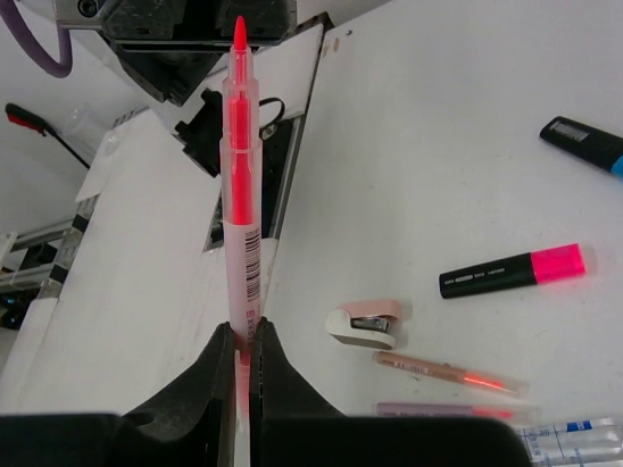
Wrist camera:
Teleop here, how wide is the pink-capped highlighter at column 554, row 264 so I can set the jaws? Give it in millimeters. 24 mm.
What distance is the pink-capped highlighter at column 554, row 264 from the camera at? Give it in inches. 13.3 in.
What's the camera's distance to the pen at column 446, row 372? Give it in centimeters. 35.8 cm.
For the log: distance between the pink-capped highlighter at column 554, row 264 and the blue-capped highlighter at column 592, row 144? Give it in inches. 4.3 in.
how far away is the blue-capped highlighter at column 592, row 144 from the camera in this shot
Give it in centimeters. 35.9 cm.
